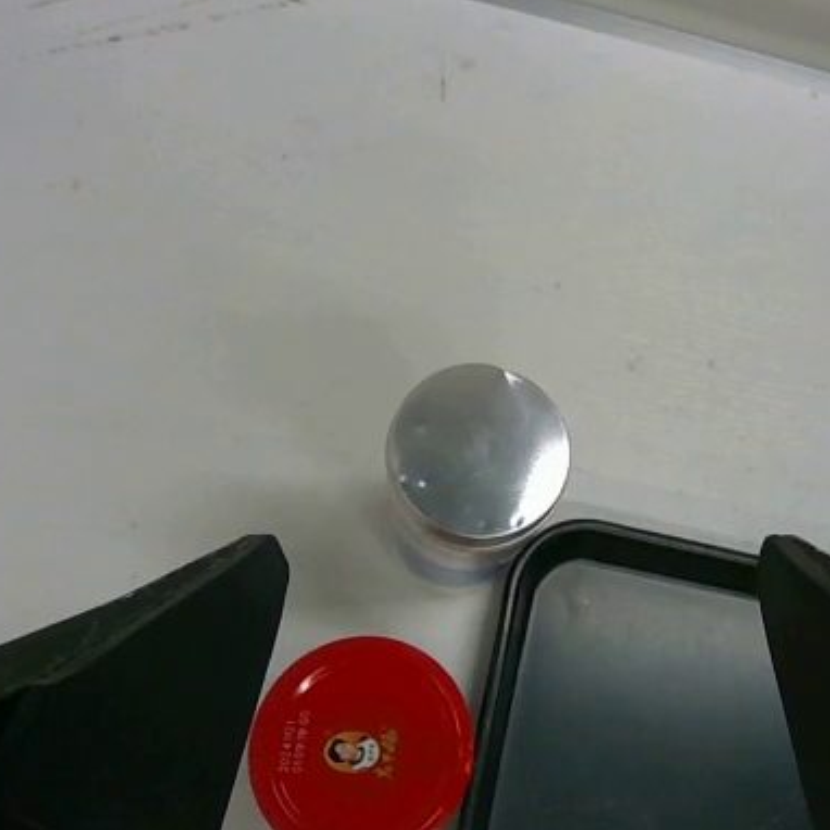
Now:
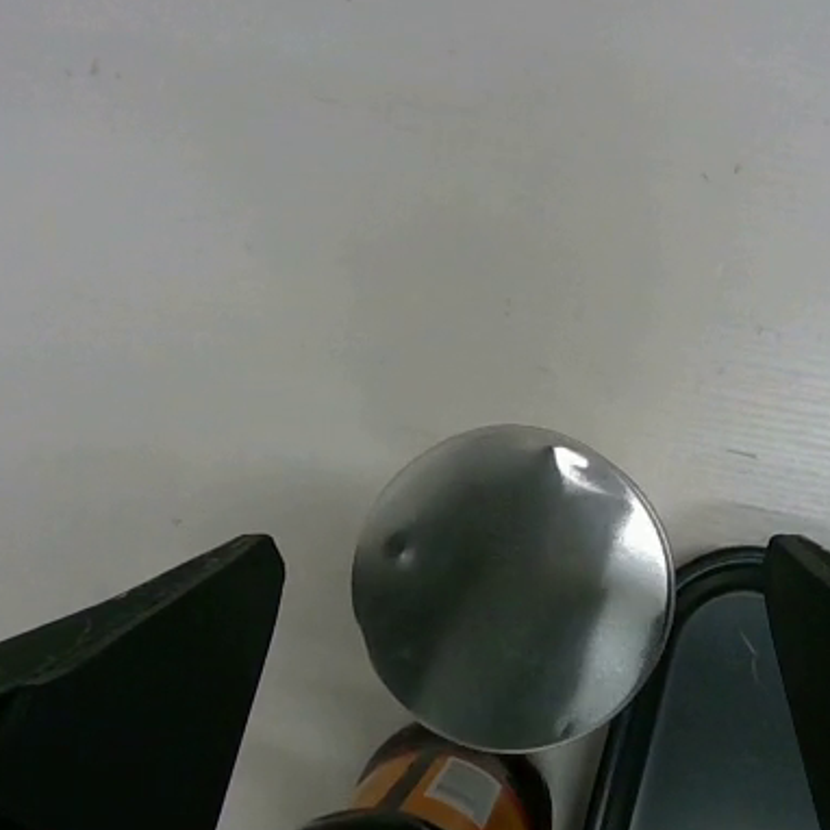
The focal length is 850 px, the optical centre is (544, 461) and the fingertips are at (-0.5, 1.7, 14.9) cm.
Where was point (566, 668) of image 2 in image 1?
[517, 489]
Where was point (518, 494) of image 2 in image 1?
[486, 394]
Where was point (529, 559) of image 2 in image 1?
[496, 430]
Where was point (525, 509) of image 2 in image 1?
[491, 403]
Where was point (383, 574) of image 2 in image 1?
[410, 439]
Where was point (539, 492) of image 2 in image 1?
[498, 393]
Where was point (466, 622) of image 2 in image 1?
[461, 465]
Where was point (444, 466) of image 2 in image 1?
[442, 380]
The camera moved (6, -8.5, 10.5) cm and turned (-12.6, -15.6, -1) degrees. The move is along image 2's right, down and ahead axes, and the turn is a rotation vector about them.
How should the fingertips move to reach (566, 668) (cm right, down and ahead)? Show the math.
In image 1: (517, 489)
Lens distortion: small
Without the rotation = (517, 489) rotated by (12.6, 15.6, 1) degrees = (756, 299)
Shift in y = 299 - 668 = -369 px
Pixels from centre = 299 - 461 = -162 px
Depth = (focal length * move down - pixels from centre * move ahead) / shift = (850 * (-8.5) - (-162) * 10.5) / (-369) = (-7225 - (-1701)) / (-369) = -5524 / (-369) = 15.0 cm
Right of the camera = (x - centre x) * depth / focal length = (566 - 544) * 15.0 / 850 = 0.4 cm
Down from the camera = (y - centre y) * depth / focal length = (668 - 461) * 15.0 / 850 = 3.7 cm
From the fingertips = (right, down, depth) - fingertips = (0.4, 3.7, 15.0) - (-0.5, 1.7, 14.9) = (0.9, 2.0, 0.1) cm
Between the fingers? maybe
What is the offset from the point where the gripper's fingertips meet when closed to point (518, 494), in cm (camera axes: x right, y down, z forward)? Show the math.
In image 1: (486, 394)
Lens distortion: small
Without the rotation = (486, 394) rotated by (12.6, 15.6, 1) degrees = (727, 196)
Shift in y = 196 - 494 = -298 px
Pixels from centre = 196 - 461 = -265 px
Depth = (focal length * move down - pixels from centre * move ahead) / shift = (850 * (-8.5) - (-265) * 10.5) / (-298) = (-7225 - (-2782.5)) / (-298) = -4442.5 / (-298) = 14.9 cm
Right of the camera = (x - centre x) * depth / focal length = (518 - 544) * 14.9 / 850 = -0.5 cm
Down from the camera = (y - centre y) * depth / focal length = (494 - 461) * 14.9 / 850 = 0.6 cm
From the fingertips = (right, down, depth) - fingertips = (-0.5, 0.6, 14.9) - (-0.5, 1.7, 14.9) = (0.0, -1.1, 0.0) cm
Between the fingers? maybe
